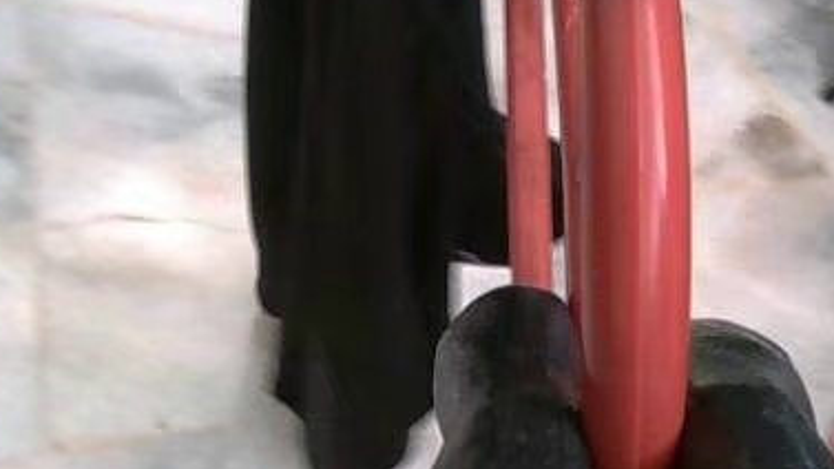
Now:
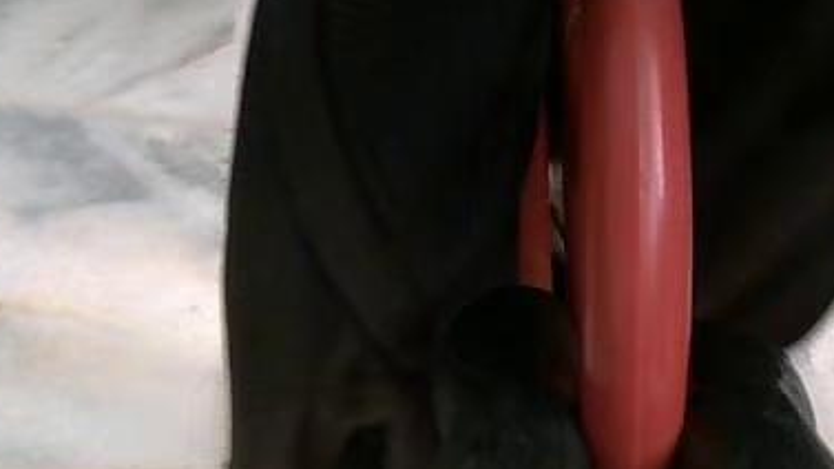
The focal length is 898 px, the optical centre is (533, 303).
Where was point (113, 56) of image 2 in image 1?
out of view
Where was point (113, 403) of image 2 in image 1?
out of view
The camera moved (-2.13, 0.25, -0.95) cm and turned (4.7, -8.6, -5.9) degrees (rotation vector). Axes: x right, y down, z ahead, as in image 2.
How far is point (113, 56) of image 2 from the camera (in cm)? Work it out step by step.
Same point in image 1: out of view, so can't triangulate
Estimated depth ≈ 91.3 cm
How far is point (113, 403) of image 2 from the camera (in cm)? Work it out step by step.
Same point in image 1: out of view, so can't triangulate
Estimated depth ≈ 77.6 cm
